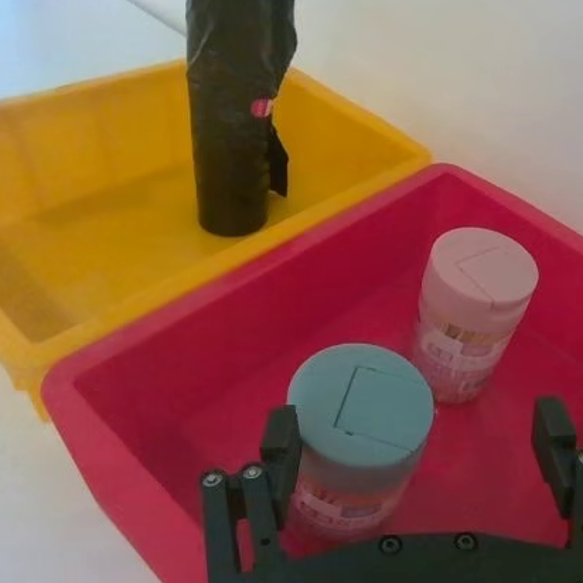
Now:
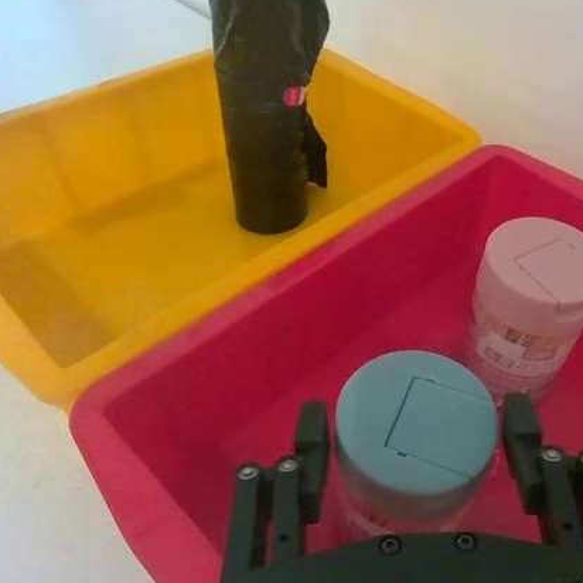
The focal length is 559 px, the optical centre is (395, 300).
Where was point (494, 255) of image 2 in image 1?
[438, 259]
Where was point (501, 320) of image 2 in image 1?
[443, 317]
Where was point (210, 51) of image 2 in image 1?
[182, 61]
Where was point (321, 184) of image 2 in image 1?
[282, 193]
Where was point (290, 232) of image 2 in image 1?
[250, 234]
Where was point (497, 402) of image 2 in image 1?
[437, 395]
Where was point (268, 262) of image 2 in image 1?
[231, 257]
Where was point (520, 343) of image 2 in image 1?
[458, 339]
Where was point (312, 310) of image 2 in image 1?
[270, 304]
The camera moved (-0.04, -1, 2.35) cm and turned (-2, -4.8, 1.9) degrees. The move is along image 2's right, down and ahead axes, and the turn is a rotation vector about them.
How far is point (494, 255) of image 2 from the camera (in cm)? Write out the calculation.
Match in image 1: (438, 259)
Lens distortion: small
Without the rotation = (438, 259) rotated by (2, 4.8, -1.9) degrees = (484, 237)
Parallax in y = 237 - 255 = -18 px
Pixels from centre = 237 - 300 = -63 px
Depth = (focal length · move down - pixels from centre · move ahead) / parallax = (559 · (-1) - (-63) · 2.35) / (-18) = (-559 - (-148.05)) / (-18) = -410.95 / (-18) = 22.8 cm
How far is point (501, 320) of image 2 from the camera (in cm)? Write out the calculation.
Match in image 1: (443, 317)
Lens distortion: small
Without the rotation = (443, 317) rotated by (2, 4.8, -1.9) degrees = (491, 295)
Parallax in y = 295 - 320 = -25 px
Pixels from centre = 295 - 300 = -5 px
Depth = (focal length · move down - pixels from centre · move ahead) / parallax = (559 · (-1) - (-5) · 2.35) / (-25) = (-559 - (-11.75)) / (-25) = -547.25 / (-25) = 21.9 cm
